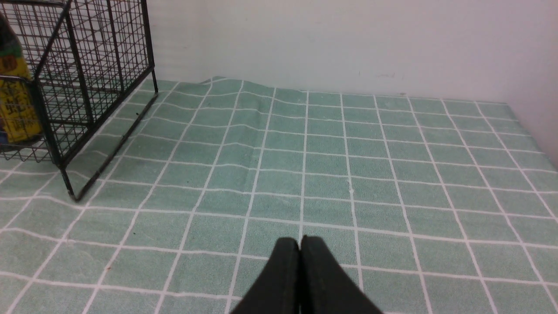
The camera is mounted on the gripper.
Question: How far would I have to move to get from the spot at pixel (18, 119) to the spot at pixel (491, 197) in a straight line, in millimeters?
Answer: Estimated: 526 millimeters.

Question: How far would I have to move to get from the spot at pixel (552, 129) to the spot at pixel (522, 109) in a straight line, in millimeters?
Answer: Estimated: 69 millimeters.

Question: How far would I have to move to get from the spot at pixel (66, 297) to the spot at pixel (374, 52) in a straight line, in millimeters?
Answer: Estimated: 497 millimeters.

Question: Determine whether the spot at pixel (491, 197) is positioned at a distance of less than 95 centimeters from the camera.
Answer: yes

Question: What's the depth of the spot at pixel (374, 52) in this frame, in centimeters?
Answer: That's 59.1 centimeters.

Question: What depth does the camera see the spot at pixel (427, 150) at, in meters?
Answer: 0.510 meters or so.

